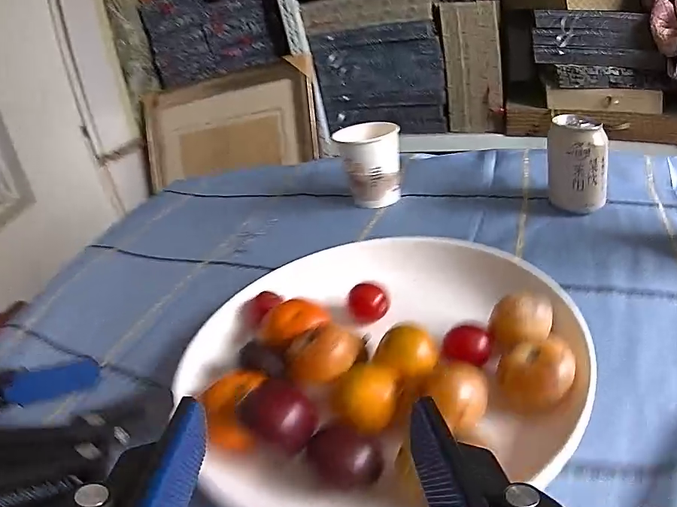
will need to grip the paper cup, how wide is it Approx. 6.3 centimeters
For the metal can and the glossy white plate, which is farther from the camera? The metal can
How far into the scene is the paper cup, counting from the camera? Approx. 47.9 centimeters
